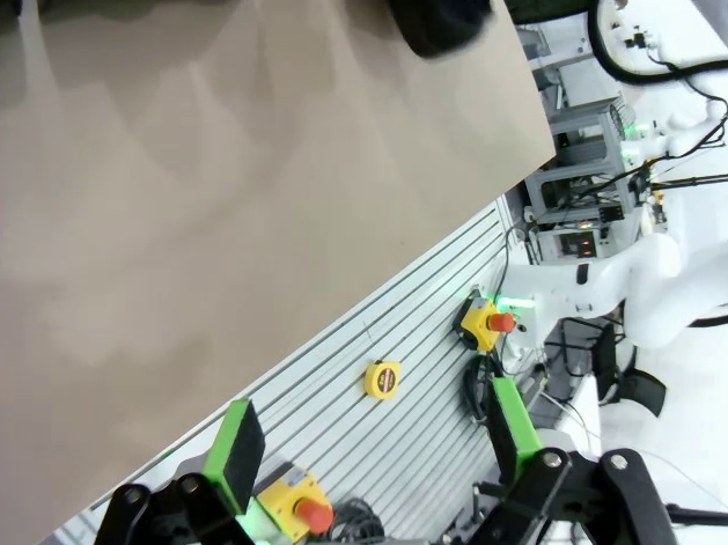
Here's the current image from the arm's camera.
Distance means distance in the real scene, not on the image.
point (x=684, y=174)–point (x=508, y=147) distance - 256.8 centimeters
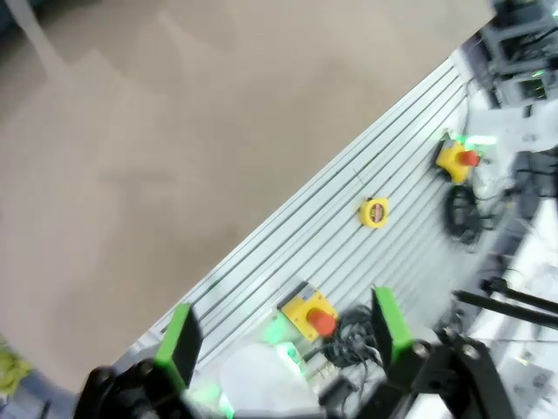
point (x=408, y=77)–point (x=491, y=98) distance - 213.7 centimeters
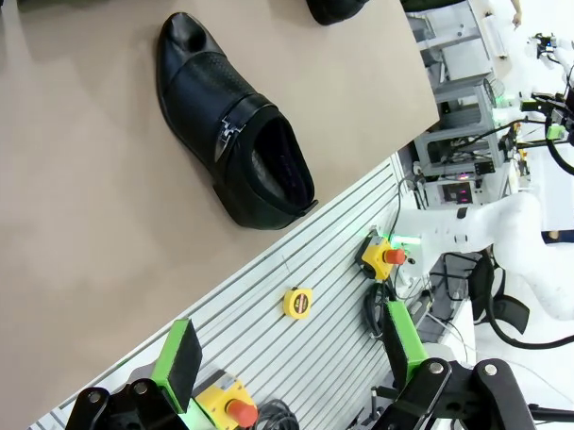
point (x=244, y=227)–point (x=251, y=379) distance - 33.0 centimeters
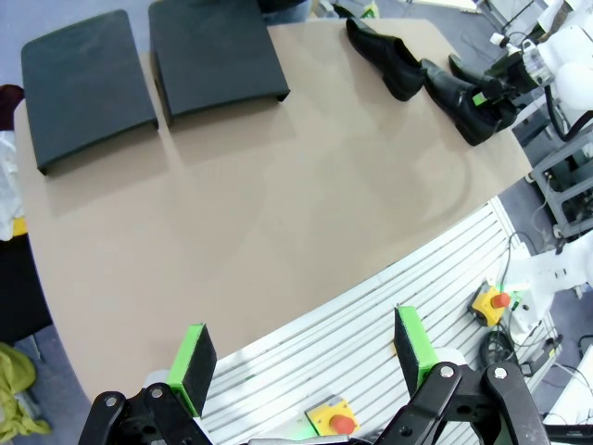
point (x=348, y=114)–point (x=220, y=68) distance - 28.3 centimeters
